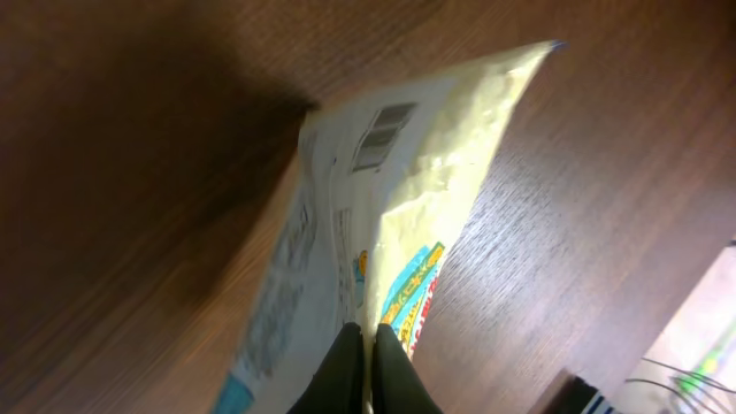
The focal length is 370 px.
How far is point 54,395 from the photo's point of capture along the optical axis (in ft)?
0.623

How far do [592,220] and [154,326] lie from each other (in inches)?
13.09

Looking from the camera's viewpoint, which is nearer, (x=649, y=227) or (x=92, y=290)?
(x=92, y=290)

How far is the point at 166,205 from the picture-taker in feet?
0.641

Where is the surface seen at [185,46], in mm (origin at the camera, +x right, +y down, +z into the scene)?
(-91, -81, 188)

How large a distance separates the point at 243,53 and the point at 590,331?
35.9 cm

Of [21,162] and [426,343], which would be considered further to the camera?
[426,343]

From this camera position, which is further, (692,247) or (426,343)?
(692,247)

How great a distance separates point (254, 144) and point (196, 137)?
0.099 feet

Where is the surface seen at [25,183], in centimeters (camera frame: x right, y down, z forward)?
(-15.9, -1.0, 17.4)

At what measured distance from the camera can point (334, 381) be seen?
0.210 feet

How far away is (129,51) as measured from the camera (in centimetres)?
18.1

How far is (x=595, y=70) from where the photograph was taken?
0.292 metres

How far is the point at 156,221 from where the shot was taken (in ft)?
0.640

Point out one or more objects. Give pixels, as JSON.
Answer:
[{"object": "pale yellow snack packet", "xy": [391, 219]}]

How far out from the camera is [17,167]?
17.2 centimetres

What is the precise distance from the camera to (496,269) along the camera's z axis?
28.3 centimetres

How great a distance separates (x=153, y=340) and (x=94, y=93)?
0.431 ft
